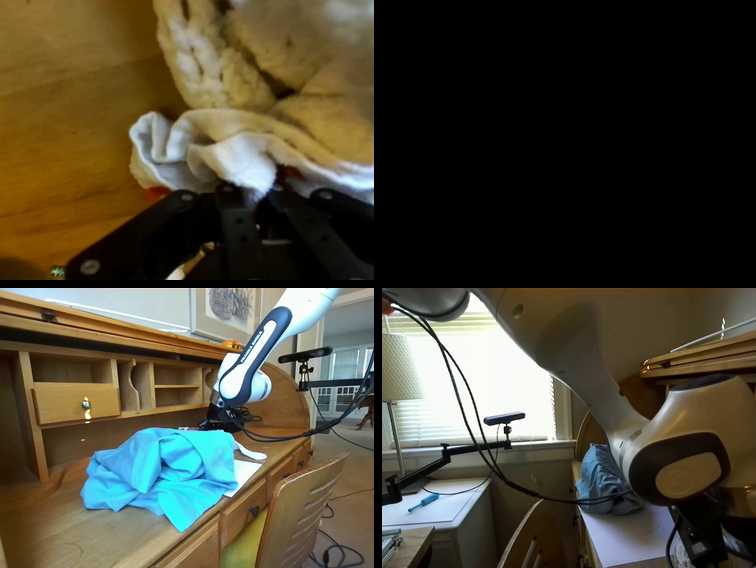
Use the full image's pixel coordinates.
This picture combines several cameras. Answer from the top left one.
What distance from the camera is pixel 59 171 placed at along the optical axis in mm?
174

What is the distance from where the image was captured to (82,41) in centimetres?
11.9

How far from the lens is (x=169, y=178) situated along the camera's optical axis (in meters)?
0.144

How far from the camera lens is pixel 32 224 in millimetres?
211

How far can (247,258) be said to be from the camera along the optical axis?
0.257 ft

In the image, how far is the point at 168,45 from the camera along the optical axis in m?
0.115

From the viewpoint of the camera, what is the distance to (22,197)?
18.8cm

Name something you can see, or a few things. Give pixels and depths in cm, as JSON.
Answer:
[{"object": "white towel", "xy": [268, 125], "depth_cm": 11.9}]

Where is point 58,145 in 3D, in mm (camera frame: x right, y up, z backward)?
(-70, -3, -159)

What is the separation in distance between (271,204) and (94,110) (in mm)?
93

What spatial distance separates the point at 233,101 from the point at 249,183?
34mm

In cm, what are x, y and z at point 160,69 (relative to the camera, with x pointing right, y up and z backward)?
(-1.2, 3.2, -13.2)

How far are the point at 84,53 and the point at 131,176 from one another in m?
0.084

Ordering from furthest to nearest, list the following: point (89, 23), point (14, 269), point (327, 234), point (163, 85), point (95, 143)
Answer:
1. point (14, 269)
2. point (95, 143)
3. point (163, 85)
4. point (89, 23)
5. point (327, 234)

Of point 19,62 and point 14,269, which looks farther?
point 14,269

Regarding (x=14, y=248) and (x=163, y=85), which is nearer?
(x=163, y=85)

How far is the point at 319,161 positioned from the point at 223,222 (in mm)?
48
